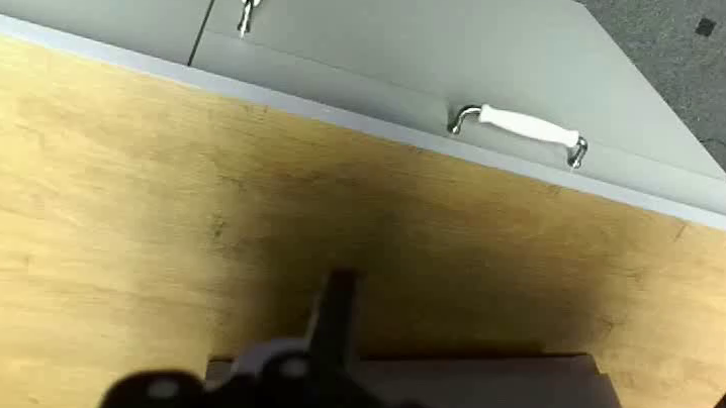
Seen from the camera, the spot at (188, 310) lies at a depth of twenty-five inches.
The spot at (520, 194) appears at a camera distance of twenty-three inches.
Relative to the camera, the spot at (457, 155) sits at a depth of twenty-two inches.
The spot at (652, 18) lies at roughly fifty-eight inches from the camera.
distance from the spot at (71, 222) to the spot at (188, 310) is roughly five inches
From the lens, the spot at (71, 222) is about twenty-two inches away.
